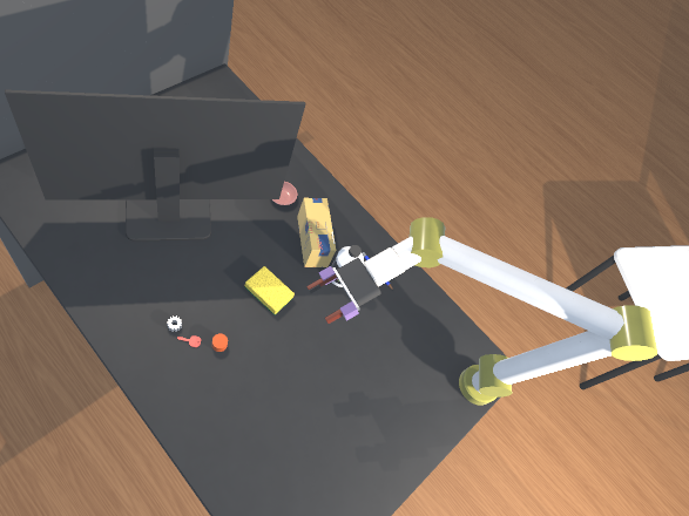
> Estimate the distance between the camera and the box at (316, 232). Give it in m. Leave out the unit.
1.40
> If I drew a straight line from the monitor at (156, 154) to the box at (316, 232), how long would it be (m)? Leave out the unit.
0.45
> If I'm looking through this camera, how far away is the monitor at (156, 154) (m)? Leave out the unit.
1.17
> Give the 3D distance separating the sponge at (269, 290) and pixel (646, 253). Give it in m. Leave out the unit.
1.55
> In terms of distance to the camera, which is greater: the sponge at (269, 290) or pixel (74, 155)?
sponge at (269, 290)
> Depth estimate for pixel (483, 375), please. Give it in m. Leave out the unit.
1.32
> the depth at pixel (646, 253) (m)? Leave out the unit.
2.14
